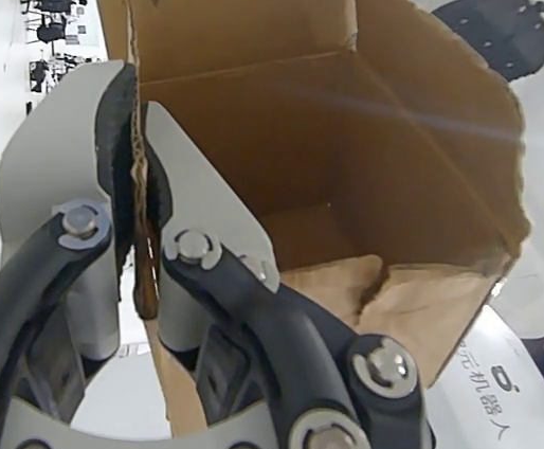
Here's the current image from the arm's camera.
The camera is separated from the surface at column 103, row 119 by 0.106 m.
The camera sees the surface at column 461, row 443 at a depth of 0.422 m.
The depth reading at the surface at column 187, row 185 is 0.104 m.
